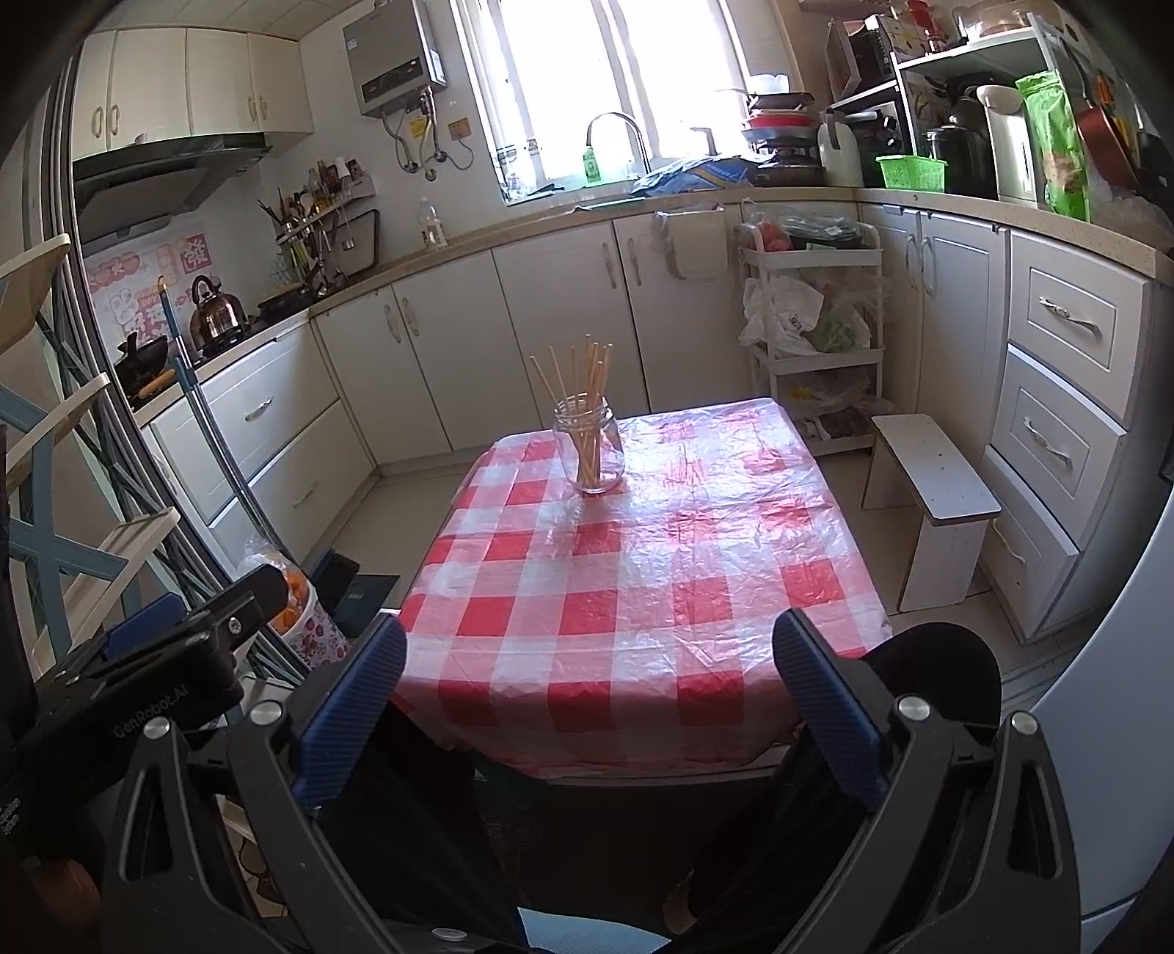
(1) Please check if the jar @ (585, 432)'s width goes beyond 190 millimetres.
(A) No
(B) Yes
Solution: (A) No
(2) Camera distance of the white stool @ (915, 459)?
(A) 1116 millimetres
(B) 493 millimetres
(C) 742 millimetres
Solution: (C) 742 millimetres
(3) How much is the distance from the kettle @ (218, 323) to the jar @ (585, 432)?
(A) 1534 millimetres
(B) 2634 millimetres
(C) 894 millimetres
Solution: (A) 1534 millimetres
(4) I need the length of the jar @ (585, 432).
(A) 28 millimetres
(B) 61 millimetres
(C) 132 millimetres
(D) 13 millimetres
Solution: (C) 132 millimetres
